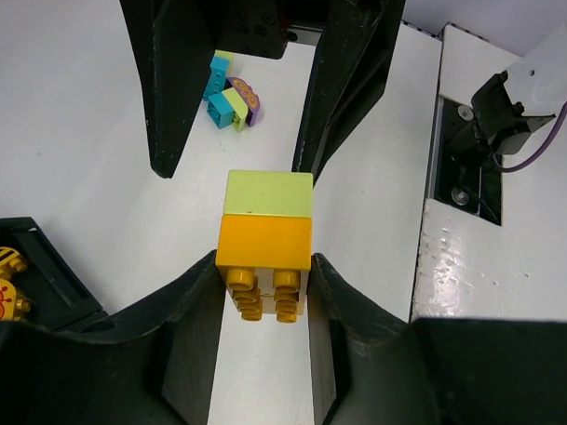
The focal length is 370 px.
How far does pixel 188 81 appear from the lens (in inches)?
6.78

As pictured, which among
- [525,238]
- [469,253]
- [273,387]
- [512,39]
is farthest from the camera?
[512,39]

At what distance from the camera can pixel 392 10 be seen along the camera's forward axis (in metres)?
0.140

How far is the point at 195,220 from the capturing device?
0.427 meters

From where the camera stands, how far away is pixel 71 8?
0.493 m

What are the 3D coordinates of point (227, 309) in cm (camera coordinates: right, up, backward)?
(-6.2, -10.7, -39.9)

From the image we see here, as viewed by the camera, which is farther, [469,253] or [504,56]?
[504,56]

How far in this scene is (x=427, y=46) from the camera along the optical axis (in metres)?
0.662

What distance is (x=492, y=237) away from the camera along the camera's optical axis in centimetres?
53.5

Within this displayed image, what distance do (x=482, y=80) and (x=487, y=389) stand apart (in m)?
0.763

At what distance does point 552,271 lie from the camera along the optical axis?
21.30 inches

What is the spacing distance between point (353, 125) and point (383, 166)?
1.243 ft

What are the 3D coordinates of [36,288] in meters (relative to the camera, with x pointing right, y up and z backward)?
(-0.245, -0.076, -0.352)

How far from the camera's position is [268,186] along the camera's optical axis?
13.0cm

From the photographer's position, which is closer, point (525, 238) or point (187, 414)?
point (187, 414)

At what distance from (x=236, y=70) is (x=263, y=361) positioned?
15.51 inches

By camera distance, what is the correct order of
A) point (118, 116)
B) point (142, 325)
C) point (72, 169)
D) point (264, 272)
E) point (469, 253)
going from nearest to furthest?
point (142, 325), point (264, 272), point (72, 169), point (118, 116), point (469, 253)

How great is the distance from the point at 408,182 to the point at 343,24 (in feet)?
1.451

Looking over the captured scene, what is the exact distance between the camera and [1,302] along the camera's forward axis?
0.314 m

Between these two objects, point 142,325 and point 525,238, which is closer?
point 142,325

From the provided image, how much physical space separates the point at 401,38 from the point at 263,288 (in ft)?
2.155

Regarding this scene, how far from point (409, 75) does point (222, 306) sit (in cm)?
59.8

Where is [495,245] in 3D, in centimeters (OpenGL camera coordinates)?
(30.9, -4.9, -53.0)
